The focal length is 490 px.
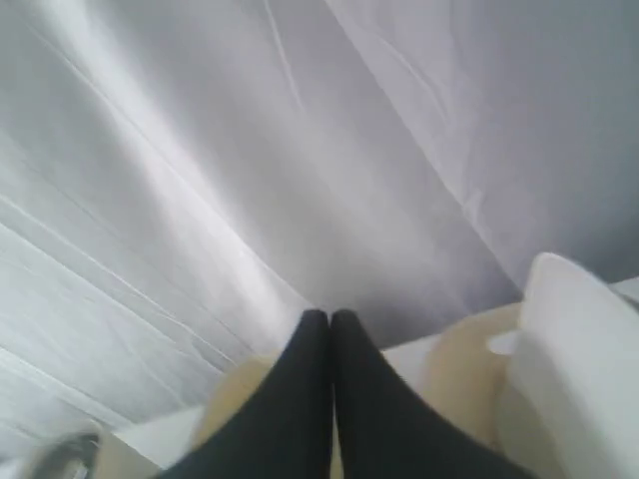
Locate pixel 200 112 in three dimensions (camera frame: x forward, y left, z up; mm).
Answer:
(464, 111, 101)

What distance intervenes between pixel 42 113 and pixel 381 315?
43.1 cm

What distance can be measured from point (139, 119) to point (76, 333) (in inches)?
13.90

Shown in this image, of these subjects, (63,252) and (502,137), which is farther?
(63,252)

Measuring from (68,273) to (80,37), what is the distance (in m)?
0.30

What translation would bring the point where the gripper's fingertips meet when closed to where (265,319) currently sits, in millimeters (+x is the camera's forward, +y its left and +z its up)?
(506, 67, -96)

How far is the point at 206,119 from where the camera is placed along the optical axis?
468 millimetres

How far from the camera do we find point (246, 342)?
656mm

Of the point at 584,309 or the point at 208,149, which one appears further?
the point at 208,149

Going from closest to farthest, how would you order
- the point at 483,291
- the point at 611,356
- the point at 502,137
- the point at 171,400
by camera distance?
the point at 611,356 → the point at 502,137 → the point at 483,291 → the point at 171,400

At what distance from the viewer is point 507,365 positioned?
1.355ft

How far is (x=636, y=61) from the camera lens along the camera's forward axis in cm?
39.6

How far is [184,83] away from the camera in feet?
1.47

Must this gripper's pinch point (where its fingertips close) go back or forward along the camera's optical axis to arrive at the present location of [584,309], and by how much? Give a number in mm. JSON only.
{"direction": "forward", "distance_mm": 212}

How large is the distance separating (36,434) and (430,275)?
0.63 meters

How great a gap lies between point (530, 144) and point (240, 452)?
1.467 ft

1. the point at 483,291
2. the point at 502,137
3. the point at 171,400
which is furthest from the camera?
the point at 171,400

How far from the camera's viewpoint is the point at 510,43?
0.40 meters

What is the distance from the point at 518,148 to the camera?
453mm

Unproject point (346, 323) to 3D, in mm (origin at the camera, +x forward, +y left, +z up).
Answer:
(112, -7, -24)

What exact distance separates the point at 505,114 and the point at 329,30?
0.17m

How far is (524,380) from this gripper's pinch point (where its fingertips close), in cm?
33.7

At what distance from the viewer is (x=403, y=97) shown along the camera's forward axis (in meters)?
0.43

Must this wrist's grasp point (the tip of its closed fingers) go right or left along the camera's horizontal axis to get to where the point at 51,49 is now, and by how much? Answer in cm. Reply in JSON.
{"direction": "left", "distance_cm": 23.6}

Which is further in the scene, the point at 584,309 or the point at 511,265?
the point at 511,265

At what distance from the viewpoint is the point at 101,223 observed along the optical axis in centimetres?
55.8

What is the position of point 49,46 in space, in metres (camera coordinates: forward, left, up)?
(0.438, 0.237, 0.153)
